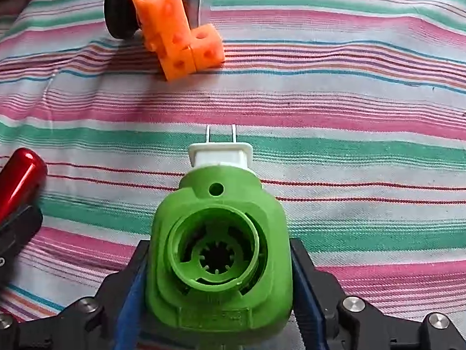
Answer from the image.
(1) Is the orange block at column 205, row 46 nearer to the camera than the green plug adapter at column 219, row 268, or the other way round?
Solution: The closer one is the green plug adapter.
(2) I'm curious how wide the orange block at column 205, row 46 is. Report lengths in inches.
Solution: Close to 0.8in.
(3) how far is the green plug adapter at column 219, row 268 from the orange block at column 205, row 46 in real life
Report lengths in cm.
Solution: Straight line: 13.0cm.
